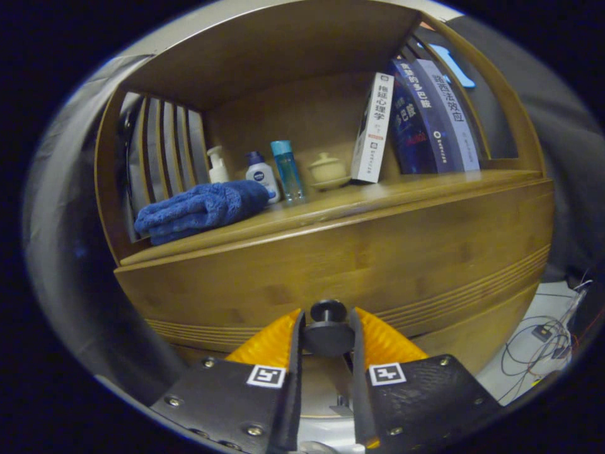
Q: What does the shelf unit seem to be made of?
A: Wood or bamboo
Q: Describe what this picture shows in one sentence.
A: A gripper with black and orange jaws is in front of a wooden shelf unit holding a blue towel, some bottles, a small lidded pot and several books.
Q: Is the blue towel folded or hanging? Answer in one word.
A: Folded
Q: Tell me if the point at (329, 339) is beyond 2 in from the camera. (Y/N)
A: Y
